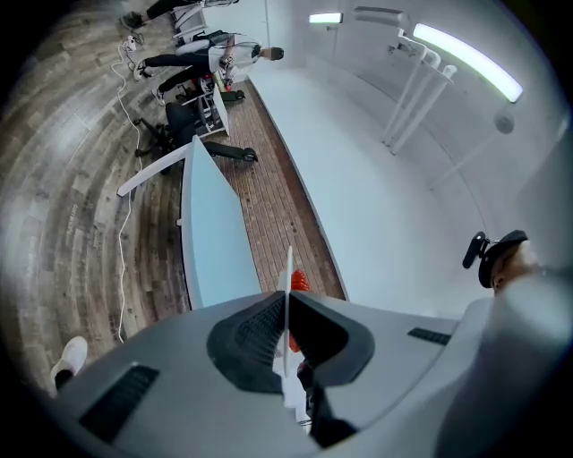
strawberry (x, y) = Strawberry not found.
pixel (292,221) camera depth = 127.7 centimeters.
